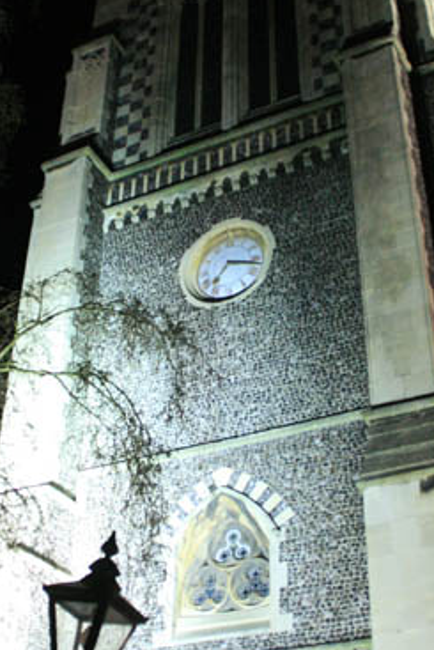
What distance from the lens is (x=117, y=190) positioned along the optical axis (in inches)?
678

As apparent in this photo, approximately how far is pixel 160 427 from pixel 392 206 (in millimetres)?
4418

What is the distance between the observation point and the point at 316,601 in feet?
38.0

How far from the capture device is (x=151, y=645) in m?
12.5

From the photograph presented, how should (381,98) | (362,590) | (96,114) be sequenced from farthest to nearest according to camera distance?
(96,114)
(381,98)
(362,590)

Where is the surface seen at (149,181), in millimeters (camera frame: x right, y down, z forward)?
(-1142, -2435, 16910)

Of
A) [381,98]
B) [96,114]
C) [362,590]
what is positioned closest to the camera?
[362,590]

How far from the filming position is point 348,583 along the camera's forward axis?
37.8 ft

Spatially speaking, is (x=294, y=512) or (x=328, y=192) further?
(x=328, y=192)

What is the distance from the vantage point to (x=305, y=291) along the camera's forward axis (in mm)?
14001

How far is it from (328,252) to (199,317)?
2127mm

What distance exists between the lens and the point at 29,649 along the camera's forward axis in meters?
12.6

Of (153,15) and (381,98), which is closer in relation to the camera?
(381,98)

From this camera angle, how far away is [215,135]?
16685 millimetres

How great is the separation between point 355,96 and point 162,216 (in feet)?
12.0

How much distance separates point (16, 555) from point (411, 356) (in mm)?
5459

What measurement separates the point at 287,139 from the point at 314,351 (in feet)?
13.3

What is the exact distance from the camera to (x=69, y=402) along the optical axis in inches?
575

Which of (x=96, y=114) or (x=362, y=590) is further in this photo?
(x=96, y=114)

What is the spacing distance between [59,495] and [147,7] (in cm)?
1091

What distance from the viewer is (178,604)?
12676 millimetres

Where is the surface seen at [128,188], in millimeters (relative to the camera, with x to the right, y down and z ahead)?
(-1520, -2343, 17108)

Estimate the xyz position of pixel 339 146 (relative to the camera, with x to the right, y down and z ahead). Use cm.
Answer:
(184, -270, 1508)
